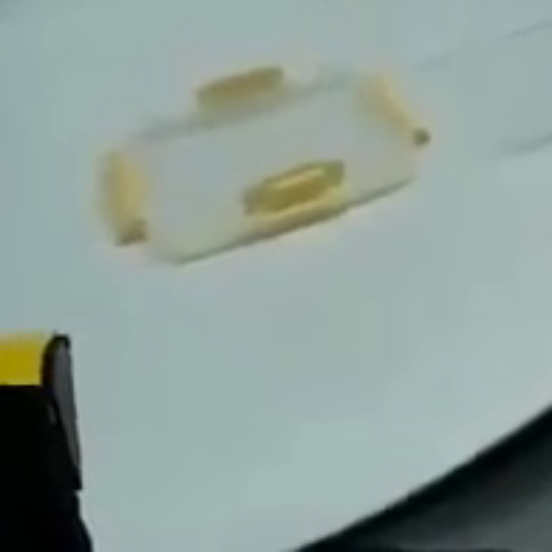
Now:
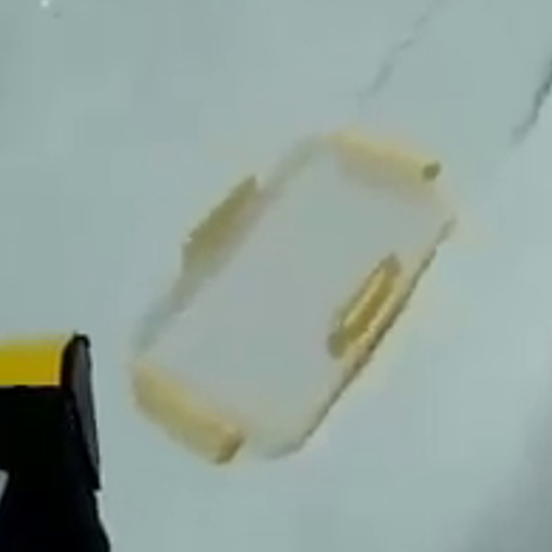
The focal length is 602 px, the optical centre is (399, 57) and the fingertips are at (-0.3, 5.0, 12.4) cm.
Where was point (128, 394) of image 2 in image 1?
[97, 170]
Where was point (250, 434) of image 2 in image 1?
[150, 236]
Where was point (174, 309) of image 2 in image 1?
[172, 134]
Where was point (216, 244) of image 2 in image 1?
[228, 108]
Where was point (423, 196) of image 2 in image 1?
[405, 152]
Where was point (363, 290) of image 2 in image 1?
[297, 172]
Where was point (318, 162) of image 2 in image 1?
[345, 92]
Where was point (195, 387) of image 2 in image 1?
[148, 190]
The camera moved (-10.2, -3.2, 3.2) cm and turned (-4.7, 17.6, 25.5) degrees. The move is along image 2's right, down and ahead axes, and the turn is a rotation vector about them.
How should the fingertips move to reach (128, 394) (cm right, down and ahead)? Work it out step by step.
Match in image 1: (97, 170)
Lens distortion: too large to triangulate
Depth by eye: about 25.3 cm
Right of the camera: about -14.1 cm
Down from the camera: about 17.5 cm
Offset = (right, down, depth) - fingertips = (-14.1, 17.5, 25.3) - (-0.3, 5.0, 12.4) = (-13.8, 12.5, 12.9) cm
Would the fingertips close on that exact spot? no
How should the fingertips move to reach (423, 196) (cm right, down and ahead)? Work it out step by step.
Match in image 1: (405, 152)
Lens distortion: small
With the camera's turn undone = (405, 152) rotated by (4.7, -17.6, -25.5) degrees = (253, 135)
Parallax in x = 253 - 423 = -170 px
Pixels from centre = 253 - 399 = -146 px
Depth = (focal length * move right - pixels from centre * move ahead) / parallax = (602 * (-10.2) - (-146) * 3.2) / (-170) = (-6140.4 - (-467.2)) / (-170) = -5673.2 / (-170) = 33.4 cm
Right of the camera = (x - centre x) * depth / focal length = (423 - 399) * 33.4 / 602 = 1.3 cm
Down from the camera = (y - centre y) * depth / focal length = (196 - 57) * 33.4 / 602 = 7.7 cm
Offset = (right, down, depth) - fingertips = (1.3, 7.7, 33.4) - (-0.3, 5.0, 12.4) = (1.6, 2.7, 21.0) cm
Would the fingertips close on that exact spot? no
